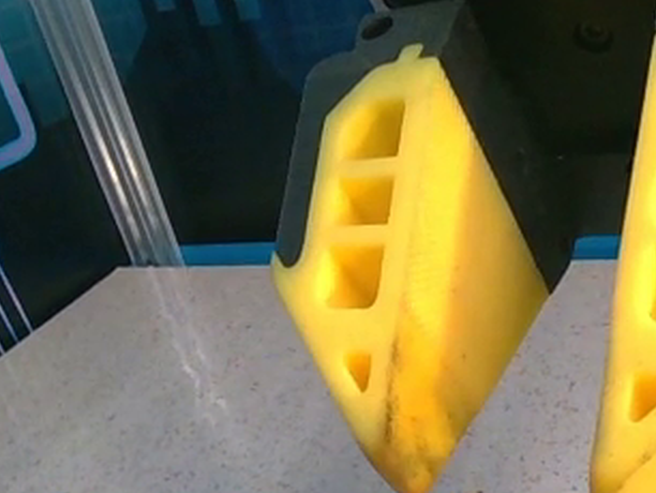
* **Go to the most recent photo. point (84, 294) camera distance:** 0.861 m
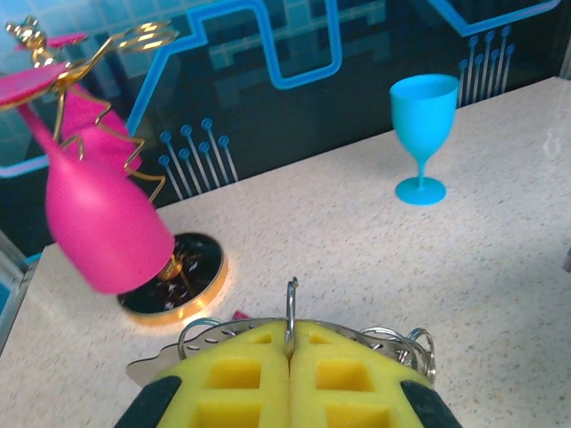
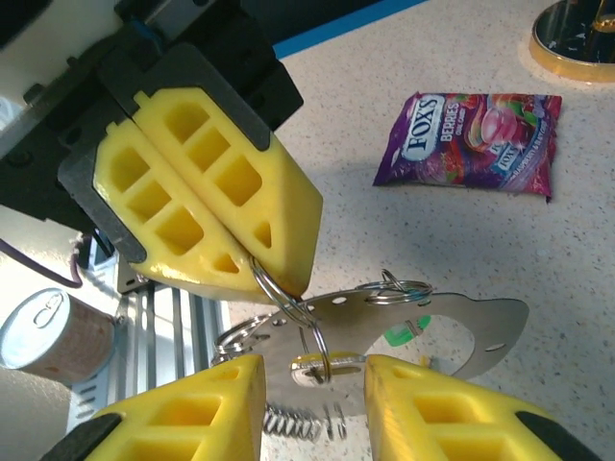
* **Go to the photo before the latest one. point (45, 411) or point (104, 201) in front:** Point (104, 201)
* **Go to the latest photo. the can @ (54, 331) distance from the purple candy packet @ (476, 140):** 0.421 m
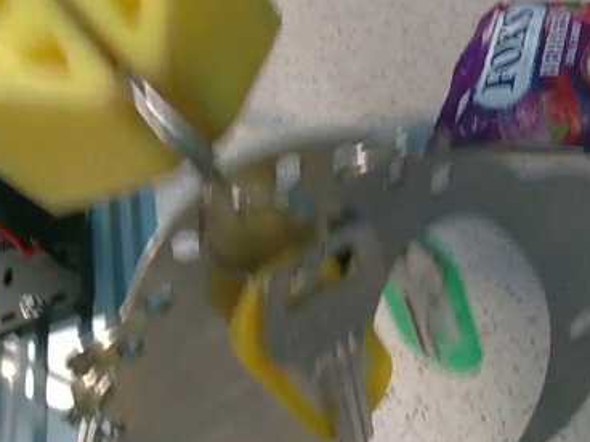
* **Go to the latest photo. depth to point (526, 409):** 0.274 m
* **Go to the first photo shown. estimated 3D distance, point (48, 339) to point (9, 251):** 0.089 m
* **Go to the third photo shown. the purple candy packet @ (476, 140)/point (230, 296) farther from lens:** The purple candy packet @ (476, 140)
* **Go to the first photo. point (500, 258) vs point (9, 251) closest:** Point (500, 258)
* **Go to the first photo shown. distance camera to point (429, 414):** 0.117 m
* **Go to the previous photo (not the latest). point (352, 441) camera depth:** 0.273 m
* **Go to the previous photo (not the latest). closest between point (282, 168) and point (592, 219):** Point (282, 168)
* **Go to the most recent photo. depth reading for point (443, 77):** 0.437 m
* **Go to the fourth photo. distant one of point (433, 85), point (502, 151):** Point (433, 85)
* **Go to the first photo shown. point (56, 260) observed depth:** 0.850 m
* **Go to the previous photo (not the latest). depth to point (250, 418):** 0.076 m
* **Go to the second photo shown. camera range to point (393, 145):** 0.663 m
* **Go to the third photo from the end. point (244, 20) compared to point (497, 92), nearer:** Point (244, 20)
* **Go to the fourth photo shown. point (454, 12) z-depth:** 0.483 m
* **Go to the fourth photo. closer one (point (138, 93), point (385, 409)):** Point (138, 93)
